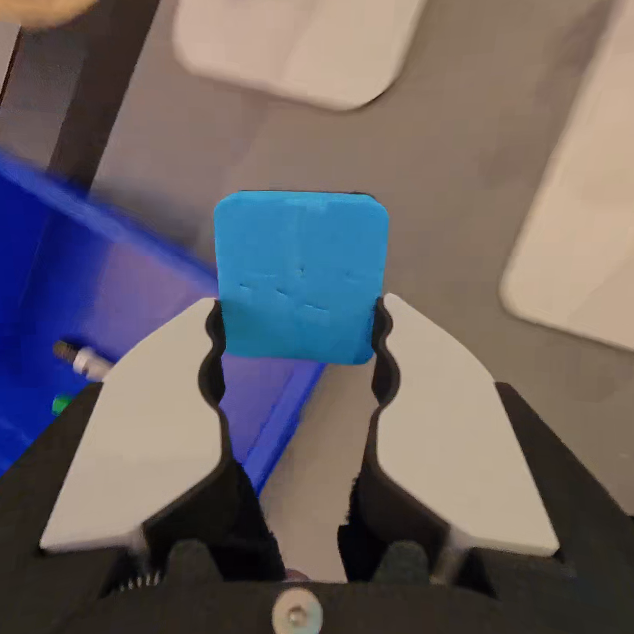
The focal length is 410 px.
the spot at pixel x=385, y=588-the spot at pixel x=409, y=24 closer to camera = The spot at pixel x=385, y=588
the spot at pixel x=532, y=362 depth (from camera) = 269 millimeters
farther object (the spot at pixel x=43, y=238 | the spot at pixel x=288, y=251) = The spot at pixel x=43, y=238
the spot at pixel x=242, y=229 depth (from camera) = 118 millimeters
the spot at pixel x=231, y=324 observed depth = 129 millimeters
the spot at pixel x=532, y=362 distance from the spot at pixel x=231, y=324 = 217 millimeters
